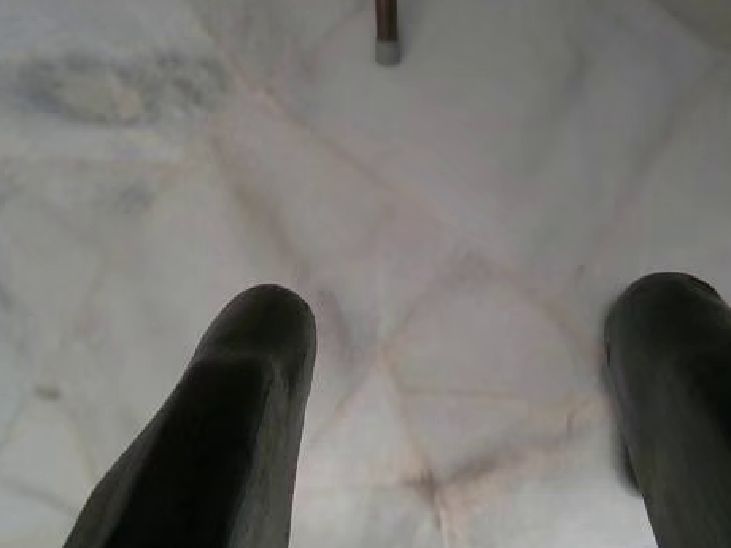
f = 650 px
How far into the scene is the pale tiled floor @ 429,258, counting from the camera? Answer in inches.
Depth: 24.8 in.
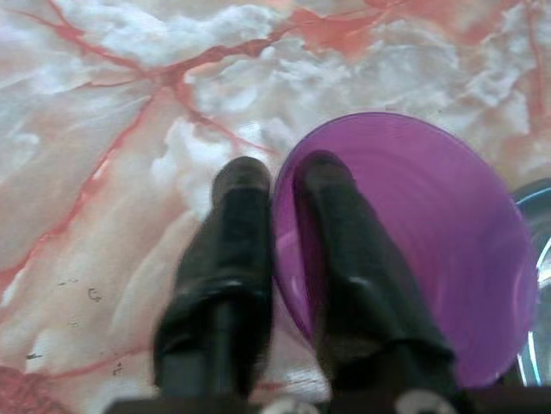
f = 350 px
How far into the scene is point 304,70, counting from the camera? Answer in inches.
Depth: 9.3 in.
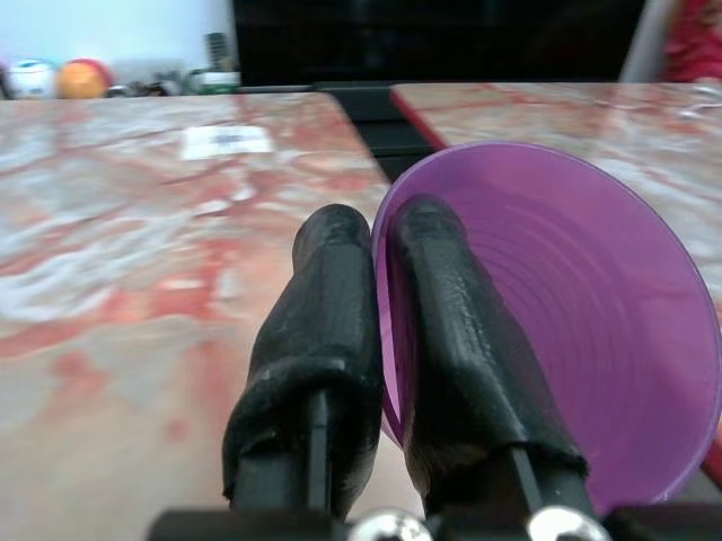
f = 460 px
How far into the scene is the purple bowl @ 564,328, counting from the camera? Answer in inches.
Depth: 5.0 in.
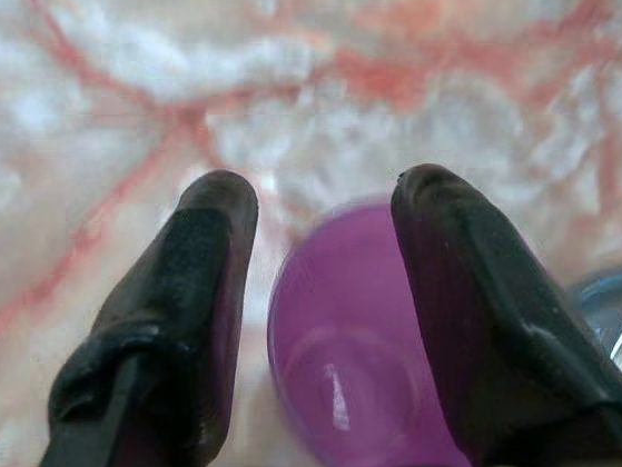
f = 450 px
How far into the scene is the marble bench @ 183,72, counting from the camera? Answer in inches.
Depth: 10.1 in.
